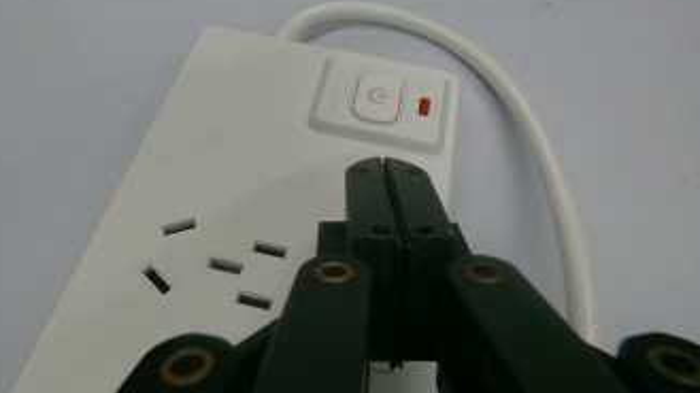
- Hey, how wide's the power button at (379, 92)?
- 1.3 centimeters
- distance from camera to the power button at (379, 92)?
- 13.7 centimeters
